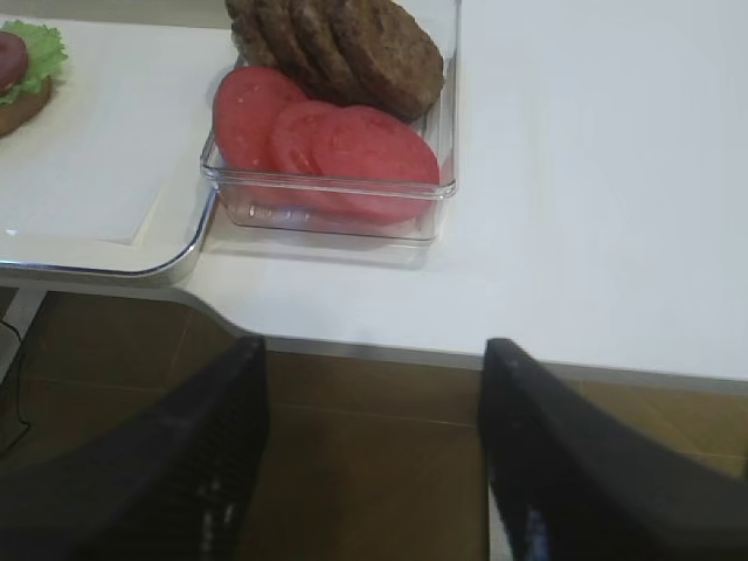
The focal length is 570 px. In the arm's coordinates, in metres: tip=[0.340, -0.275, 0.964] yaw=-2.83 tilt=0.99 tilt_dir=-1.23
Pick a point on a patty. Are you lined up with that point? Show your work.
Patty: at (390, 53)
Spot straight below the gripper: (386, 521)
Gap right in the picture ≈ 0.007 m
Gap up in the picture ≈ 0.269 m
Picture right, in the arm's axes = (cos(yaw), sin(yaw)) = (cos(-2.83), sin(-2.83)) = (-0.952, -0.307)
Picture up, in the arm's axes = (-sin(yaw), cos(yaw)) = (0.307, -0.952)
Move = gap right × picture right + gap up × picture up = 0.007 × (-0.952, -0.307) + 0.269 × (0.307, -0.952) = (0.076, -0.258) m
Goal = tip + move = (0.340, -0.275) + (0.076, -0.258) = (0.416, -0.533) m
Distance to move = √(0.076² + (-0.258)²) = 0.269 m
Lined up (within 0.02 m)? 0.269 ≥ 0.02, so no
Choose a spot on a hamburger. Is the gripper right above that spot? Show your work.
Hamburger: at (32, 49)
Spot straight below the gripper: (386, 521)
Gap right in the picture ≈ -0.233 m
Gap up in the picture ≈ 0.286 m
Picture right, in the arm's axes = (cos(yaw), sin(yaw)) = (cos(-2.83), sin(-2.83)) = (-0.952, -0.307)
Picture up, in the arm's axes = (-sin(yaw), cos(yaw)) = (0.307, -0.952)
Move = gap right × picture right + gap up × picture up = -0.233 × (-0.952, -0.307) + 0.286 × (0.307, -0.952) = (0.310, -0.201) m
Goal = tip + move = (0.340, -0.275) + (0.310, -0.201) = (0.650, -0.476) m
Distance to move = √(0.310² + (-0.201)²) = 0.369 m
Lined up (within 0.02 m)? 0.369 ≥ 0.02, so no
